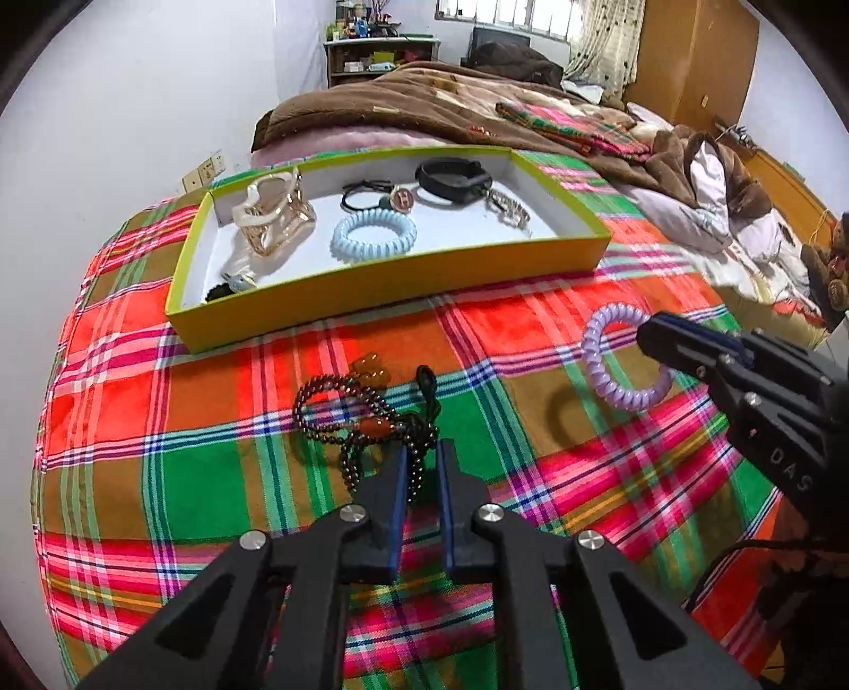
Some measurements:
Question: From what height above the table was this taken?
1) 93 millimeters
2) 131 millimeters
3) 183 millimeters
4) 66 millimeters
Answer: 2

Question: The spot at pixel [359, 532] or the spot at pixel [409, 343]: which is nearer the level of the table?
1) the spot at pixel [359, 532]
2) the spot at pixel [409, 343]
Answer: 2

